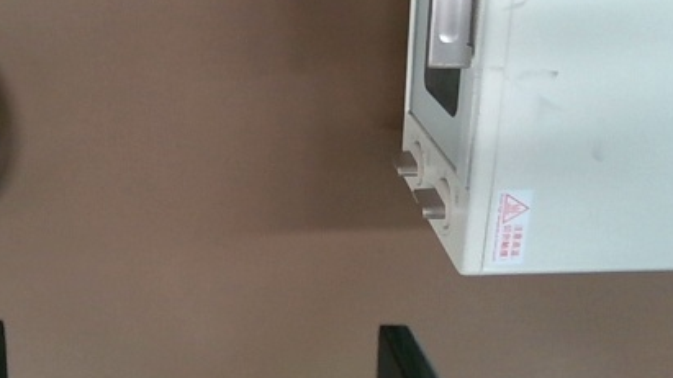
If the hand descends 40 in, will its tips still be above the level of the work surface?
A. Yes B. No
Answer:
B.
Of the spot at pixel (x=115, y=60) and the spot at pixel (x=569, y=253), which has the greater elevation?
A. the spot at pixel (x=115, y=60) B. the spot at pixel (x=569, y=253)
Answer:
B.
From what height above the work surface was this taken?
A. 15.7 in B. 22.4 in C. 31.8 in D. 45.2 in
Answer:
B.
